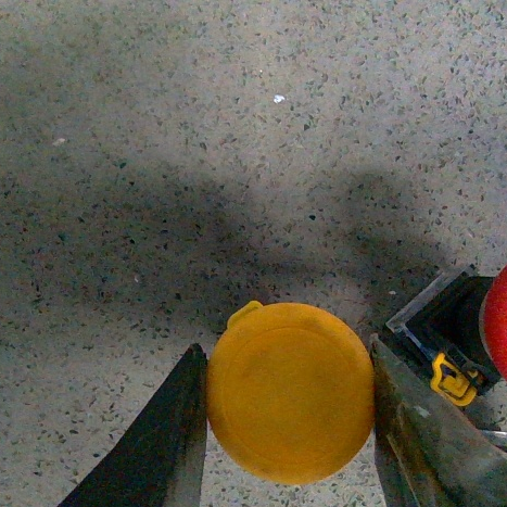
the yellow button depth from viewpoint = 9.2cm
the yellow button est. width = 3.6cm
